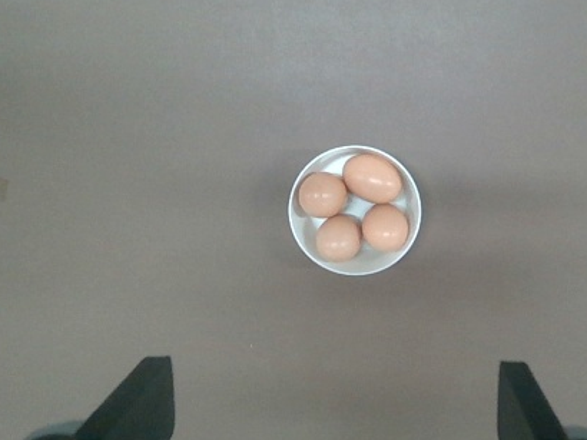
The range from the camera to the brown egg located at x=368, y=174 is 20 inches.
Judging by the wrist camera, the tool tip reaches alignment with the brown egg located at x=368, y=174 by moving up.
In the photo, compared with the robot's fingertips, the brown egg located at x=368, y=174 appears higher.
